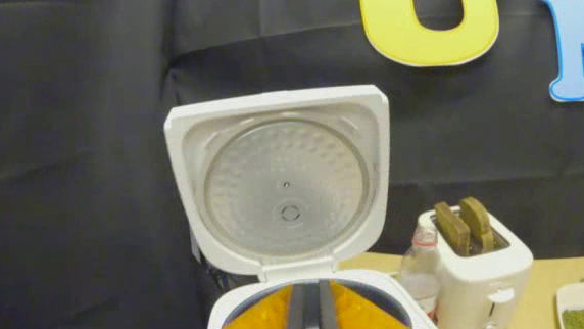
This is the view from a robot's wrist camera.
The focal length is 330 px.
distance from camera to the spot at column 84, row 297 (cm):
60.2
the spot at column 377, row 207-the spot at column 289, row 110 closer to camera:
spot at column 289, row 110
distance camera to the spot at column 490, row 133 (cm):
58.4
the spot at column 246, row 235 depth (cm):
42.4
